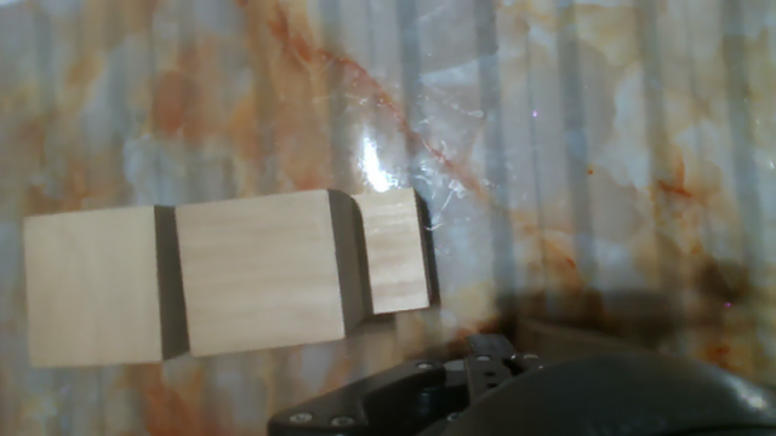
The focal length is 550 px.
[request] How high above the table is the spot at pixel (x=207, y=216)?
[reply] Its height is 11.6 cm.
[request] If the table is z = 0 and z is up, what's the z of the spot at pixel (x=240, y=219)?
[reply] It's 11.6 cm up.
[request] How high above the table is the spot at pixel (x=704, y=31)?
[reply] Its height is 0.0 cm.
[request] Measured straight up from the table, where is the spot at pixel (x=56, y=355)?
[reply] Its height is 11.8 cm.
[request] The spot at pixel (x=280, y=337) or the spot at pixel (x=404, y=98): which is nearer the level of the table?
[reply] The spot at pixel (x=404, y=98) is lower.
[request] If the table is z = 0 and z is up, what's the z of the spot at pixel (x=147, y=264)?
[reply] It's 11.9 cm up.
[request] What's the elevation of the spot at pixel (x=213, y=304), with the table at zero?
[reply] It's 11.6 cm up.
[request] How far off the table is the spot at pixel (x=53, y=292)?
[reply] Its height is 11.6 cm.
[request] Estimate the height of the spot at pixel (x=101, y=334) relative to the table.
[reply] It's 11.9 cm up.
